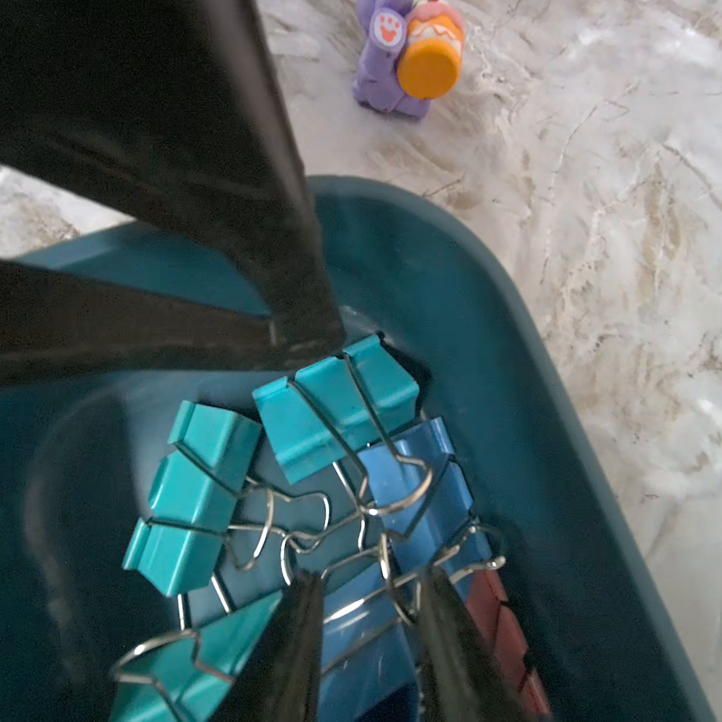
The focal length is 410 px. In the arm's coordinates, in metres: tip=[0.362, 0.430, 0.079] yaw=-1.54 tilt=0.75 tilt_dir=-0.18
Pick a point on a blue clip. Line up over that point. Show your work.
Blue clip: pixel (366, 656)
Where the gripper would land: (347, 551)
Gap right in the image ≈ 0.005 m
Gap up in the image ≈ -0.027 m
Image right, in the arm's axes = (cos(yaw), sin(yaw)) = (cos(-1.54), sin(-1.54)) = (0.031, -1.000)
Image up, in the arm's axes = (-sin(yaw), cos(yaw)) = (1.000, 0.031)
Move = gap right * image right + gap up * image up = 0.005 * (0.031, -1.000) + (-0.027) * (1.000, 0.031) = (-0.027, -0.006) m
Target = tip + move = (0.362, 0.430) + (-0.027, -0.006) = (0.335, 0.424) m
Length of the move = sqrt((-0.027)^2 + (-0.006)^2) = 0.028 m
Lined up before moving (within 0.02 m)? 0.028 >= 0.02, so no
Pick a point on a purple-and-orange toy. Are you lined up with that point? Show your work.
Purple-and-orange toy: pixel (403, 56)
Where the gripper would land: (347, 551)
Gap right in the image ≈ 0.014 m
Gap up in the image ≈ 0.170 m
Image right, in the arm's axes = (cos(yaw), sin(yaw)) = (cos(-1.54), sin(-1.54)) = (0.031, -1.000)
Image up, in the arm's axes = (-sin(yaw), cos(yaw)) = (1.000, 0.031)
Move = gap right * image right + gap up * image up = 0.014 * (0.031, -1.000) + 0.170 * (1.000, 0.031) = (0.170, -0.009) m
Target = tip + move = (0.362, 0.430) + (0.170, -0.009) = (0.532, 0.421) m
Length of the move = sqrt(0.170^2 + (-0.009)^2) = 0.170 m
Lined up (within 0.02 m)? 0.170 >= 0.02, so no
